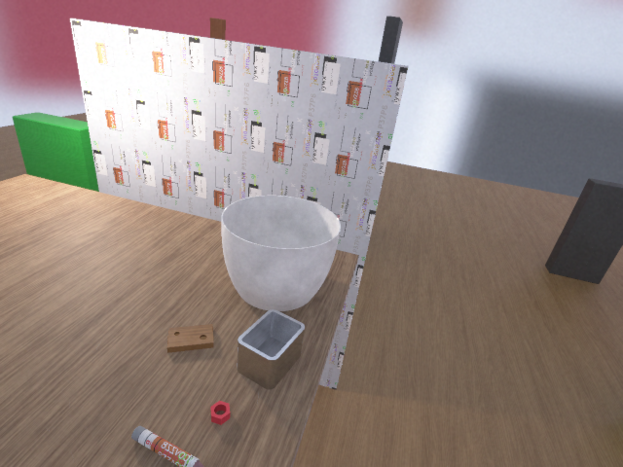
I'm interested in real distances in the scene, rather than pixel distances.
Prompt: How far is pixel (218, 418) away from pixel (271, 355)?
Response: 14 cm

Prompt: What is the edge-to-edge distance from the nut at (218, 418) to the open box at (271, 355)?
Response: 6 cm

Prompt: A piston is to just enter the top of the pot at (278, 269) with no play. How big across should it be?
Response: 23 cm

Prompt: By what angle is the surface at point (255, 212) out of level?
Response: 87 deg

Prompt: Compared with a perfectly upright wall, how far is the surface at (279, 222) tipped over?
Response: 6 deg

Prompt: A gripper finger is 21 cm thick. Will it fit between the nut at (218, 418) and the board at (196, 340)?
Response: no

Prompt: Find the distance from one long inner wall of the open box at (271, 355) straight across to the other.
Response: 6 cm

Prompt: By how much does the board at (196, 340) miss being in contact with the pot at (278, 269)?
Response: 8 cm

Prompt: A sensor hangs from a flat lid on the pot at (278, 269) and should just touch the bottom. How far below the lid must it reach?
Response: 16 cm

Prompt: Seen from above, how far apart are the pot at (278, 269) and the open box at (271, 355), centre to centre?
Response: 21 cm

